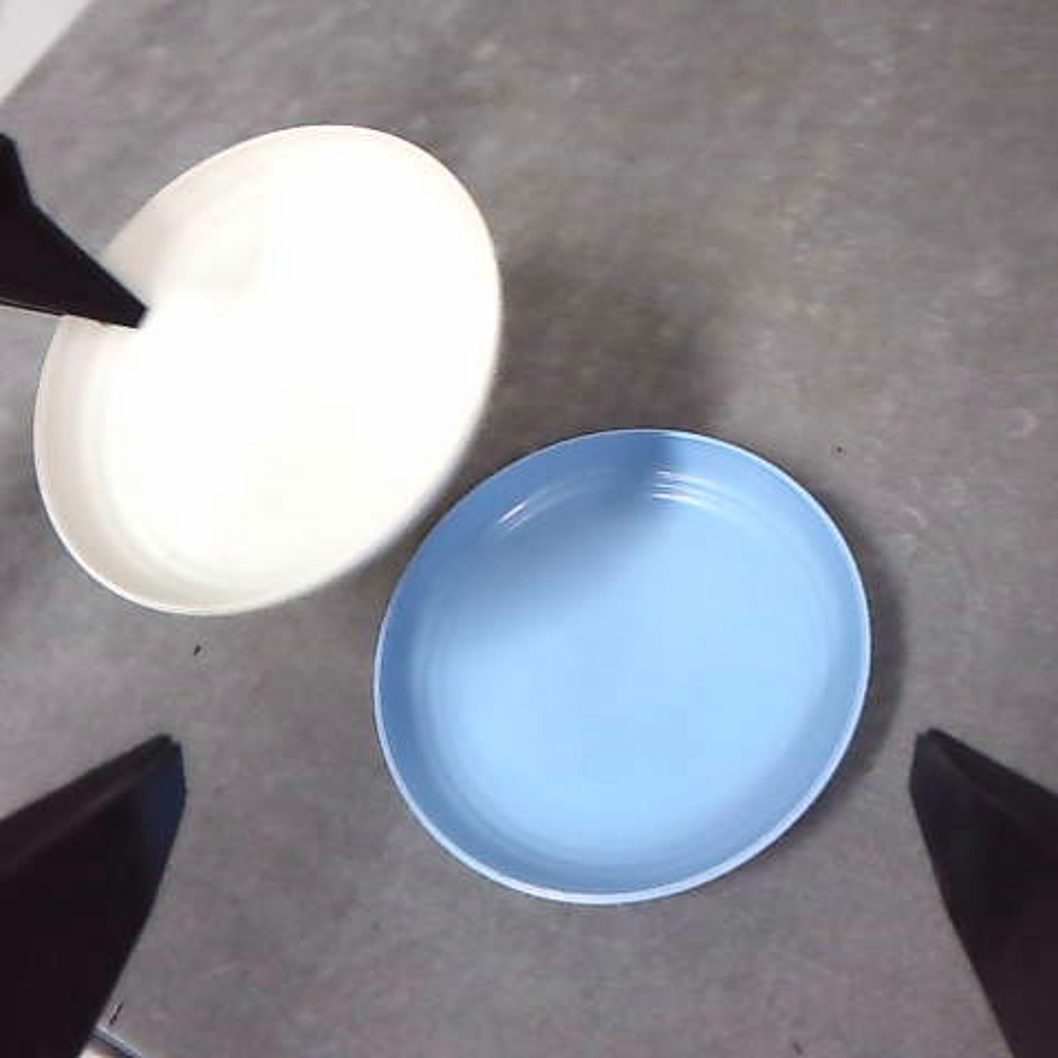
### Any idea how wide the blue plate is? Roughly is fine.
About 20 centimetres.

